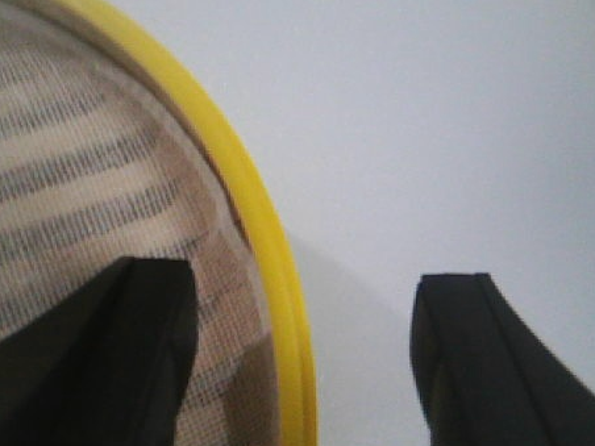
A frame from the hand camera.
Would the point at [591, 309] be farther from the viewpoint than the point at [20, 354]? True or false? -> true
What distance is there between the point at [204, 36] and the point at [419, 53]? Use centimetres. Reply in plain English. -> Close to 9.1 centimetres.
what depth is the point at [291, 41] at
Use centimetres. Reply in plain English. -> Approximately 26.7 centimetres.
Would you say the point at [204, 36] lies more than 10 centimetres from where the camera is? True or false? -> true
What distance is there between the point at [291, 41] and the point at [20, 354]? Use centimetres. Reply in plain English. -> It comes to 20.7 centimetres.
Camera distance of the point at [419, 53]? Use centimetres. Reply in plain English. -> Close to 26.7 centimetres.
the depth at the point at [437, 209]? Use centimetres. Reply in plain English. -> 25.4 centimetres from the camera.
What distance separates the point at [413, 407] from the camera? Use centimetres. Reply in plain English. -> It's roughly 24.0 centimetres from the lens.
